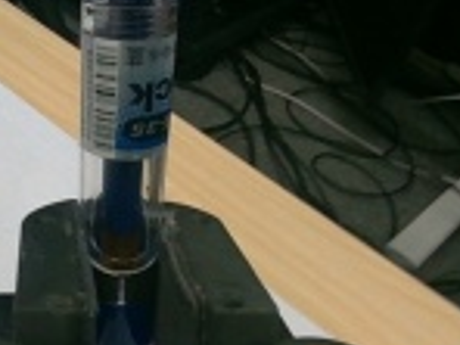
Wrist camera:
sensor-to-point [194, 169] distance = 417 mm
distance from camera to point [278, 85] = 1657 mm
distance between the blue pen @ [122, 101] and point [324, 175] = 1381 mm
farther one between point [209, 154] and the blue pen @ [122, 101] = Point [209, 154]
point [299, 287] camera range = 366 mm
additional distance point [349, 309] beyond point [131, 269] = 273 mm
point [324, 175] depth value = 1453 mm
